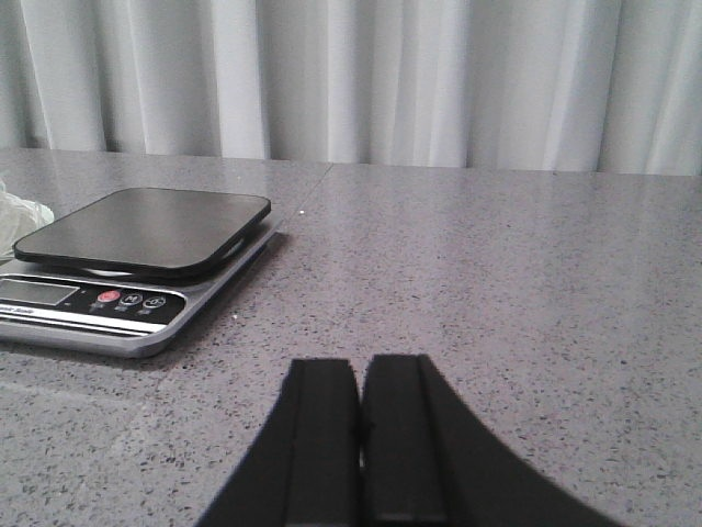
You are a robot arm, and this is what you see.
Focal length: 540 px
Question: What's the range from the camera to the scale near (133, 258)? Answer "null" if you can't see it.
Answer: 338 millimeters

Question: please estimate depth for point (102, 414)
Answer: 260 millimeters

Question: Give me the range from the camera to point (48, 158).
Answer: 727 millimeters

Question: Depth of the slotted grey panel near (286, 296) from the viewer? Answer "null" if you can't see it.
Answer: null

